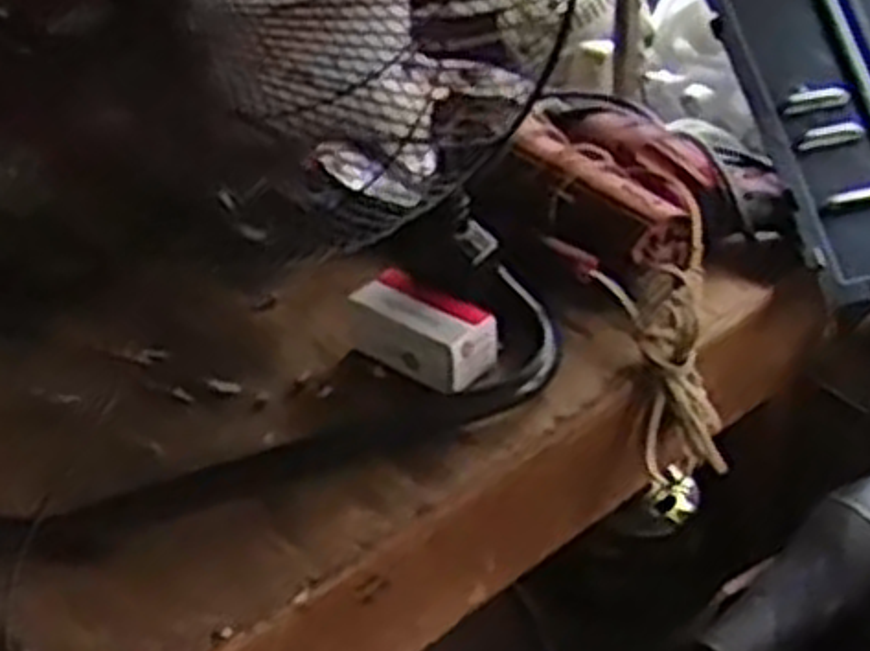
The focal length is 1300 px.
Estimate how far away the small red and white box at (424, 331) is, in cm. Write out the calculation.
Edges: (348, 297), (497, 364)
Physical span ≈ 11.0 cm
Apparent span = √((497 - 348)² + (364 - 297)²) = 163 px
Distance = focal length × physical span / apparent span = 1300 × 11.0 / 163 = 87.7 cm
